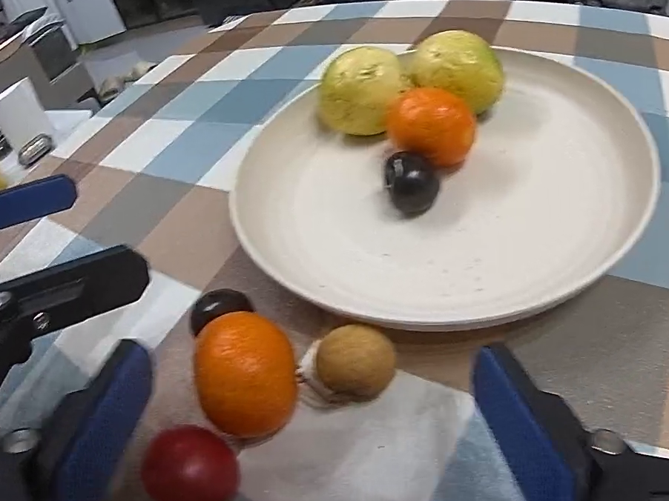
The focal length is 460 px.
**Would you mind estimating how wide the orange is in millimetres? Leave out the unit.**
32

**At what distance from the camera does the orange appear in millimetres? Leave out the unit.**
127

